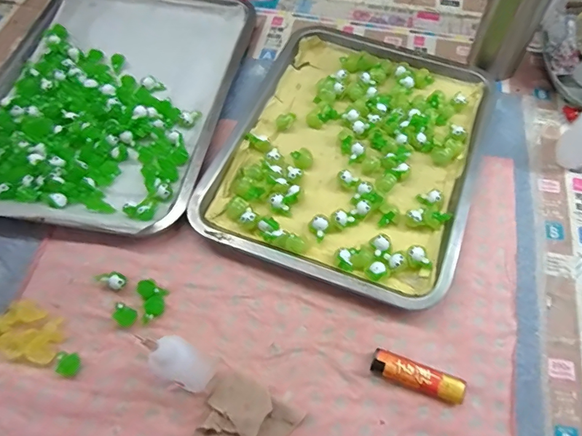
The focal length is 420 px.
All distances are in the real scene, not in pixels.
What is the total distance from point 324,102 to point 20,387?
0.391 meters

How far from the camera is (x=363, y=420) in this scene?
1.127ft

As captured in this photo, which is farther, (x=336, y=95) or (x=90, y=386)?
(x=336, y=95)

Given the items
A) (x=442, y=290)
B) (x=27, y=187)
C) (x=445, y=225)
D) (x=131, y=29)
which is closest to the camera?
(x=442, y=290)

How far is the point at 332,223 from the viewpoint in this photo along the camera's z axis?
0.420 meters

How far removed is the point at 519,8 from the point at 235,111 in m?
0.337

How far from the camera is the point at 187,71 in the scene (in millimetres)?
542

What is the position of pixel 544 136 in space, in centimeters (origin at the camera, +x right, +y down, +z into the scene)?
(29.6, -9.5, 45.0)

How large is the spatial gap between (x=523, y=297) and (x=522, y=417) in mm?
104

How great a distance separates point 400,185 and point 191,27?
360mm

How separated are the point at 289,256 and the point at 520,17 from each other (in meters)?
0.358

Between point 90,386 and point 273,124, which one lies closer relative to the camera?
point 90,386

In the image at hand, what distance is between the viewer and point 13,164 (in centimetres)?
47.4

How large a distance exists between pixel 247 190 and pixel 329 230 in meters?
0.093

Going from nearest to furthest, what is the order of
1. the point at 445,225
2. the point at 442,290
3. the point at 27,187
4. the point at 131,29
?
the point at 442,290 < the point at 445,225 < the point at 27,187 < the point at 131,29

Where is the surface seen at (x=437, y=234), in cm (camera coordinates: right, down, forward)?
(14.7, 1.7, 40.4)

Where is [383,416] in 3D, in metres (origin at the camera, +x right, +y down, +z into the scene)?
(0.078, 0.165, 0.344)

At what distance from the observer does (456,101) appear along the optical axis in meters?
0.462

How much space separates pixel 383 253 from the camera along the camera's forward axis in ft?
1.288

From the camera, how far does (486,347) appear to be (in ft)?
1.172

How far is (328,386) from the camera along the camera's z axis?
358mm

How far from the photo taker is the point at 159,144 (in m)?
0.482

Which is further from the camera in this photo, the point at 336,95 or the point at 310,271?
the point at 336,95
